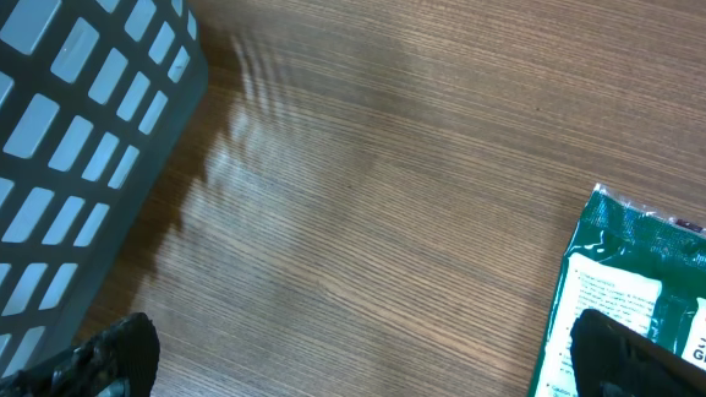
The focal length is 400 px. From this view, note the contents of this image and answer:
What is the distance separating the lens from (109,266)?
0.914ft

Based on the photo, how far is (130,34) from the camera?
201 mm

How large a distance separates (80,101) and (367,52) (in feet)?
0.615

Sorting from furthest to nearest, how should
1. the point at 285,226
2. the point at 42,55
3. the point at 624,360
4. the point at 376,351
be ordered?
1. the point at 285,226
2. the point at 376,351
3. the point at 42,55
4. the point at 624,360

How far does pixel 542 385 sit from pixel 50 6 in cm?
29.5

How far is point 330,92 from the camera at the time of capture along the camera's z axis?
29.2 centimetres

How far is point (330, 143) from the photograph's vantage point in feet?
0.926

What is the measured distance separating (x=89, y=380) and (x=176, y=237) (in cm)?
22.0

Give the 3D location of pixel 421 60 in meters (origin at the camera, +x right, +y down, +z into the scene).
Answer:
(0.051, -0.101, 0.290)

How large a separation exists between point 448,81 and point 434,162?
0.204 ft

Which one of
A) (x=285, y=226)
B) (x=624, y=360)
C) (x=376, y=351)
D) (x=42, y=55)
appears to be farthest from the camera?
(x=285, y=226)

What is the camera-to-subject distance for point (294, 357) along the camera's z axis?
252 mm

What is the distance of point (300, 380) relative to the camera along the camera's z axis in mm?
249

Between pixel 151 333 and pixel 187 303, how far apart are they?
190 millimetres

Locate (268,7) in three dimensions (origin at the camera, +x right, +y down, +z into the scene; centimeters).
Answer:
(-6.7, -15.1, 31.5)

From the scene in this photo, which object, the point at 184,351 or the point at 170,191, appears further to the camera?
the point at 170,191

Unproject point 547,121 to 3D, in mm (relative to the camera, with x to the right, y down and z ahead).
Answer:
(134, -53, 268)

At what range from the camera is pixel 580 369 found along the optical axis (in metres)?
0.087

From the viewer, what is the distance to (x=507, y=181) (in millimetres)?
262

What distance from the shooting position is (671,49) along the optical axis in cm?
27.0

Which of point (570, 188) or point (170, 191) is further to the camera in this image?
point (170, 191)

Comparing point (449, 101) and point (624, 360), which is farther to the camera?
point (449, 101)

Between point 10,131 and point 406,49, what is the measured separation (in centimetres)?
23.6
